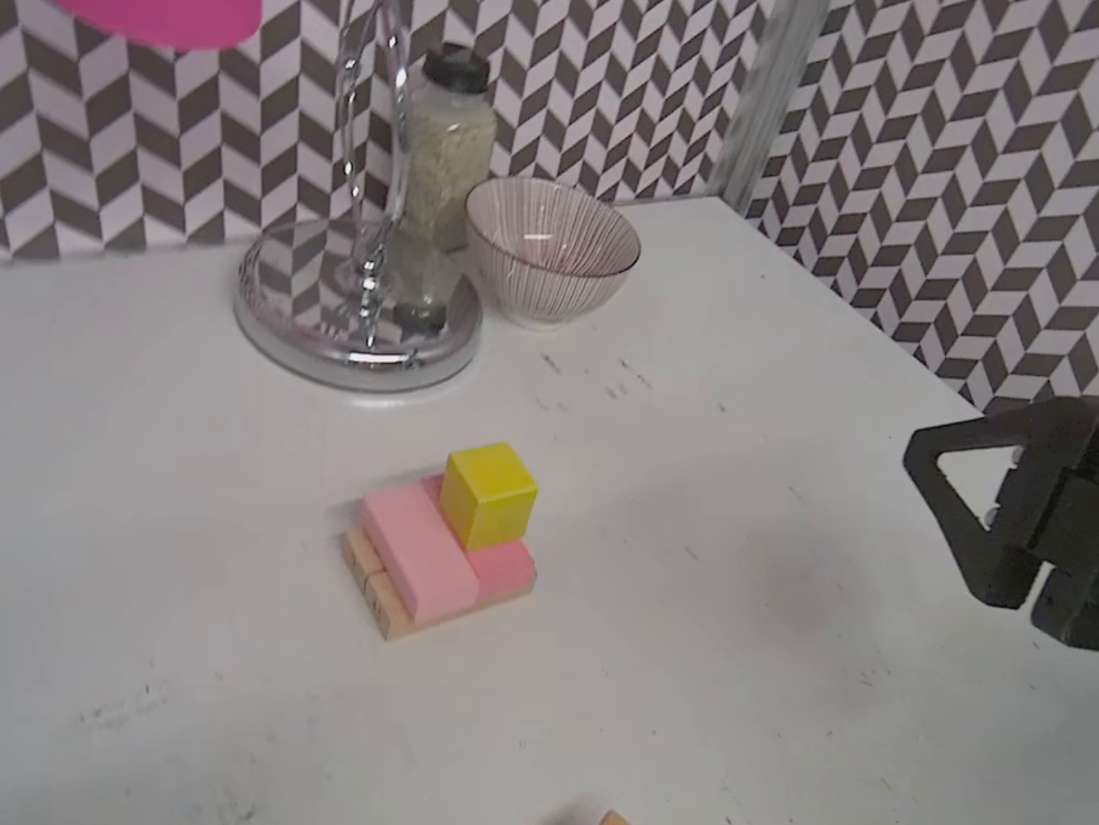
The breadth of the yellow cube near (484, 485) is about 4.2 cm.
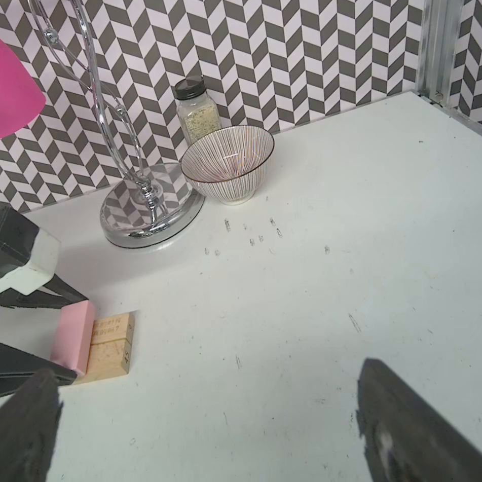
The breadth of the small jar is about 5.0 cm.
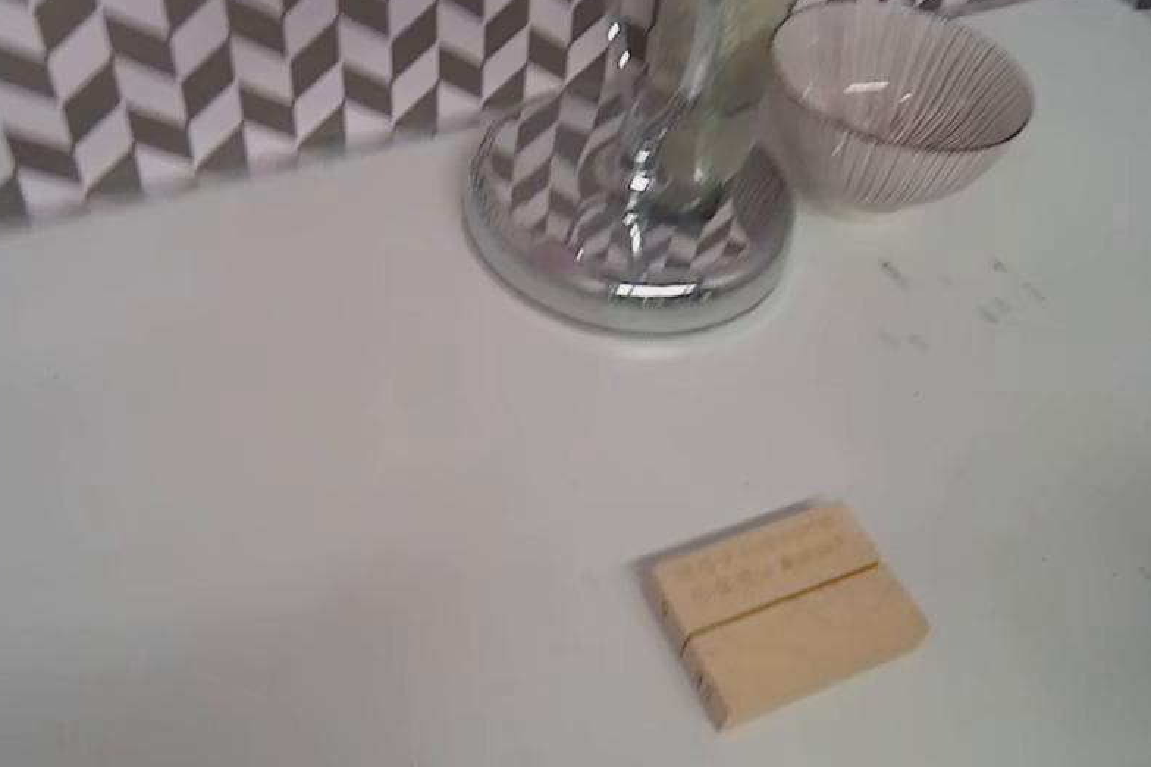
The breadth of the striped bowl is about 11.8 cm.
